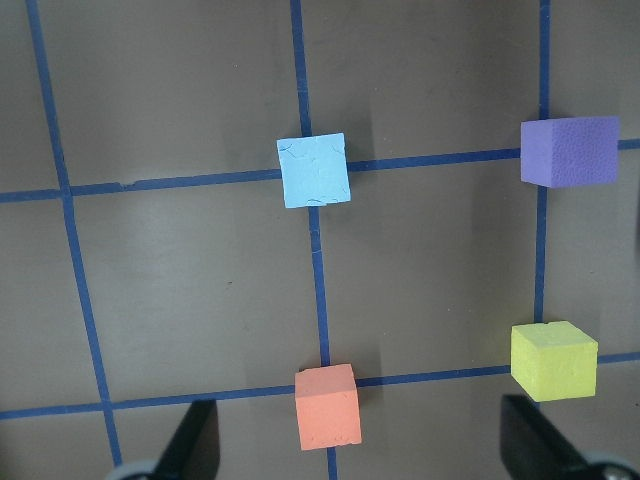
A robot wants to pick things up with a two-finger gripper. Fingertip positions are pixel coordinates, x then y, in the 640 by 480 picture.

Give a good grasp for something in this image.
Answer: [[272, 174], [354, 163]]

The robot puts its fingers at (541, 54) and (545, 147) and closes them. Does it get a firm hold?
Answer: No

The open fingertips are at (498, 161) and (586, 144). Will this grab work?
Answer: No

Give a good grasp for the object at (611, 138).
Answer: [[564, 194], [567, 105]]

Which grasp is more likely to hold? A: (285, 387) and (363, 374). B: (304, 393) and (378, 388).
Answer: A

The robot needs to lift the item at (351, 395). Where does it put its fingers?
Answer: [[288, 408], [366, 399]]

